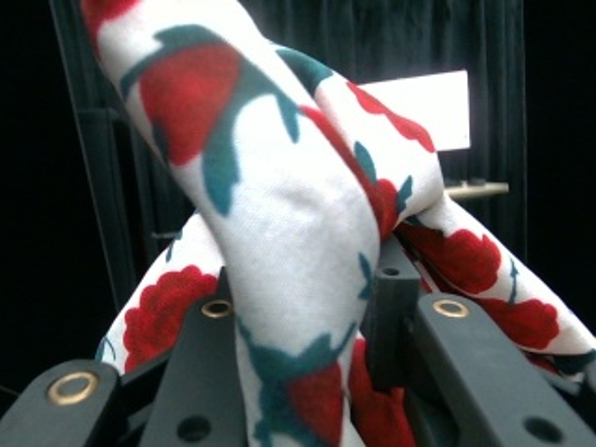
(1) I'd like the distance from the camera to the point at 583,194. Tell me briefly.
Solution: The point at 583,194 sits about 1.42 meters away.
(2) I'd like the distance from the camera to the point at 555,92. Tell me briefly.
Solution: The point at 555,92 sits about 1.41 meters away.
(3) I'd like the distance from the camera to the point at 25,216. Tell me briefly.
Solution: The point at 25,216 sits about 1.06 meters away.
